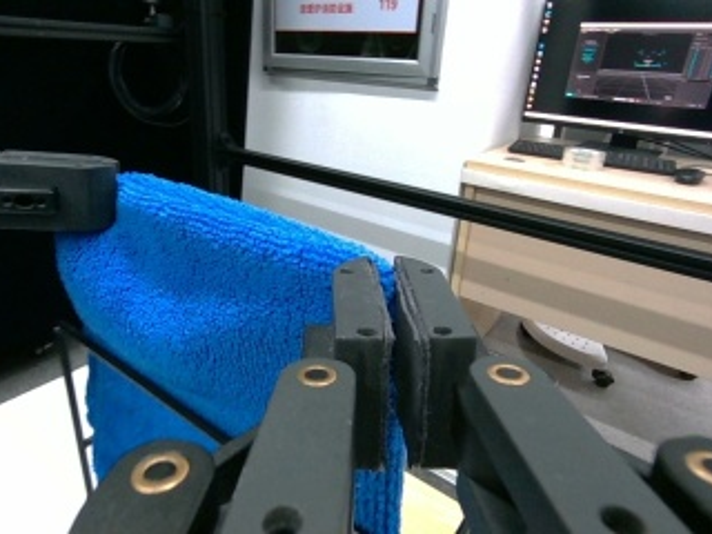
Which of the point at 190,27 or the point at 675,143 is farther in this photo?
the point at 675,143

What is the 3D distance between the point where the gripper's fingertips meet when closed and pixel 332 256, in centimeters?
1.6

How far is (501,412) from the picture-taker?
0.062 m

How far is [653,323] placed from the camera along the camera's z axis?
1219 mm

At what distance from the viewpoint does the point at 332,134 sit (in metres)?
1.562

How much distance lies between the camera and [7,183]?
0.160m

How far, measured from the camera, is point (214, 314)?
153mm

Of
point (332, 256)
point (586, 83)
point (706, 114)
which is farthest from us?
point (586, 83)

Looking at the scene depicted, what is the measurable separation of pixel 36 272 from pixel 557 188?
1512mm

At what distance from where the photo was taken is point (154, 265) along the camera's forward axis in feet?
0.551

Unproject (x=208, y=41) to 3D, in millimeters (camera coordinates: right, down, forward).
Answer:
(-411, -627, 1320)

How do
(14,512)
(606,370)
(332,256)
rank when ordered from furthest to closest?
(606,370) > (14,512) > (332,256)

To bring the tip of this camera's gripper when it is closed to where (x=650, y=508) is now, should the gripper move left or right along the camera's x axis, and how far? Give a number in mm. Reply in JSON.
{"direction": "right", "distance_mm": 23}

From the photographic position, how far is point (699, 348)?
3.852 feet

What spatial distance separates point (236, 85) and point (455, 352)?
147.7 centimetres

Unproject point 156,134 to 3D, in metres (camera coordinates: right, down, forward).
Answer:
(-0.625, -0.415, 1.489)

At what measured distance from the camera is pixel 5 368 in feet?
4.809

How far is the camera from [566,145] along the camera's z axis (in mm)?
1461

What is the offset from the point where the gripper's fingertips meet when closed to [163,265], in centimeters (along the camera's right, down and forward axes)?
(-7.2, -0.7, 5.3)

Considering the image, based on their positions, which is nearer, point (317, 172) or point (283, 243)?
point (283, 243)

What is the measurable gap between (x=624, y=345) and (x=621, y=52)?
2.753 feet

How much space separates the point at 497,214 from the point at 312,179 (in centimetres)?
49.9

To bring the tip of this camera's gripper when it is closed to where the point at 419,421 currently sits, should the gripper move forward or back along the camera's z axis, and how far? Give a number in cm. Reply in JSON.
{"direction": "back", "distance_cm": 3.0}

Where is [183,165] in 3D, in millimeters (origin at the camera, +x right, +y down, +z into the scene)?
(-581, -341, 1603)

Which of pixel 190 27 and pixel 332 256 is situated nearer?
pixel 332 256

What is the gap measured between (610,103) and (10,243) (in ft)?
5.968

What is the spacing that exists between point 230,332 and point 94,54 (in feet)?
4.699
